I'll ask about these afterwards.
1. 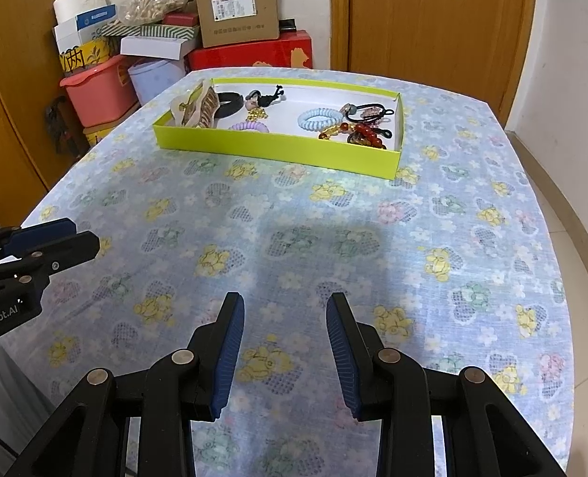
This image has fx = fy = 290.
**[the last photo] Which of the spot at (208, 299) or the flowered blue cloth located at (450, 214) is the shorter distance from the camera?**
spot at (208, 299)

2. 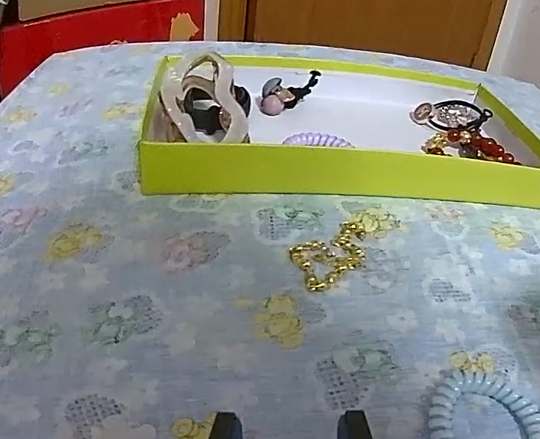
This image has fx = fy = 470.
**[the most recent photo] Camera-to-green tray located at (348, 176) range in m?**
0.271

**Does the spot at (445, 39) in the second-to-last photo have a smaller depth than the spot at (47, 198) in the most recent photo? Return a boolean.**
false

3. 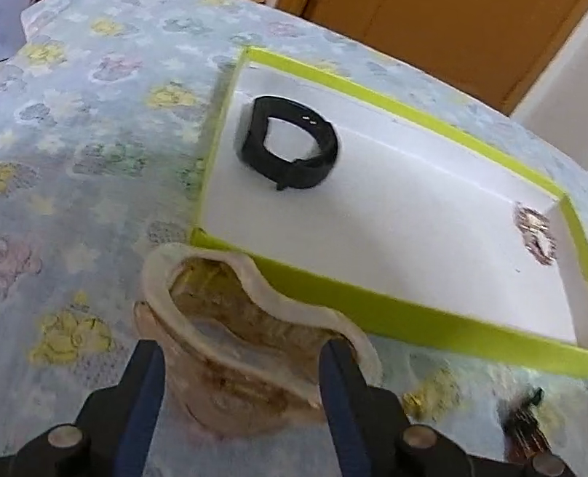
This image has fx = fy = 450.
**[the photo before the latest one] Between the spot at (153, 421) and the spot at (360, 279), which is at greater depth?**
spot at (360, 279)

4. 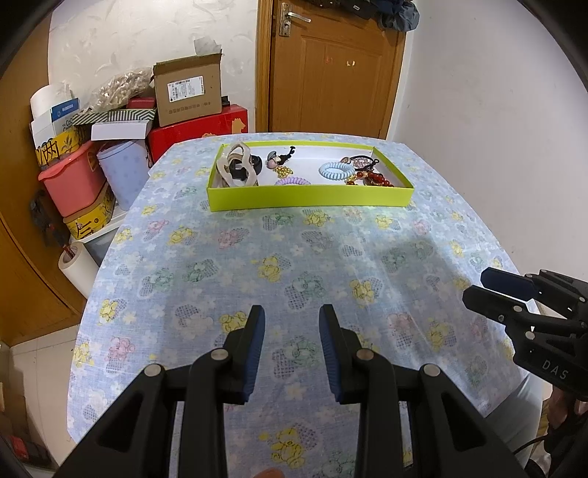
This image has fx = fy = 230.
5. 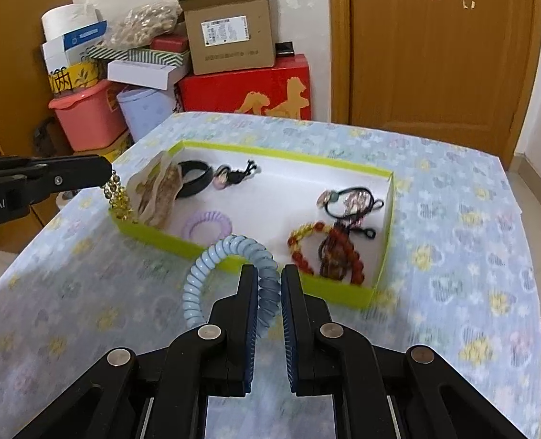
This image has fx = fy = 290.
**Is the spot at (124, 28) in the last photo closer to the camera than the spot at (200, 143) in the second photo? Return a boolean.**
false

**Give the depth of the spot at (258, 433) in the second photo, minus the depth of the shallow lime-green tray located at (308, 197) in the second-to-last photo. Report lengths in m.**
-0.114

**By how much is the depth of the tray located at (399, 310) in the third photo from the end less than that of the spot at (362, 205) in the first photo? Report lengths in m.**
0.059

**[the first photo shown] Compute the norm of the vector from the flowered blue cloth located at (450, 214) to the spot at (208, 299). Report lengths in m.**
0.215

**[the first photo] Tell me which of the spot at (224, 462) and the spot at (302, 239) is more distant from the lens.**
spot at (302, 239)

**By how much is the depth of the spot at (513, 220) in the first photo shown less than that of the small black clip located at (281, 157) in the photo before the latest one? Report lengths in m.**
0.121

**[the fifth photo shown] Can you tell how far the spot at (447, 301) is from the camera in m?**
0.213

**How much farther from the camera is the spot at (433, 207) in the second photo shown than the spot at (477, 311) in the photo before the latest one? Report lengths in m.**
0.163

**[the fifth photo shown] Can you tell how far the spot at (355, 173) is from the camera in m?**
0.312

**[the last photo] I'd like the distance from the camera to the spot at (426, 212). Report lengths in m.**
0.290

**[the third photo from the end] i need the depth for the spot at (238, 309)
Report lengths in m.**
0.152

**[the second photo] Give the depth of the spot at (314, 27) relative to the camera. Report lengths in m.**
1.110

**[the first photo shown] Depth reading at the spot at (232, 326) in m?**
0.098

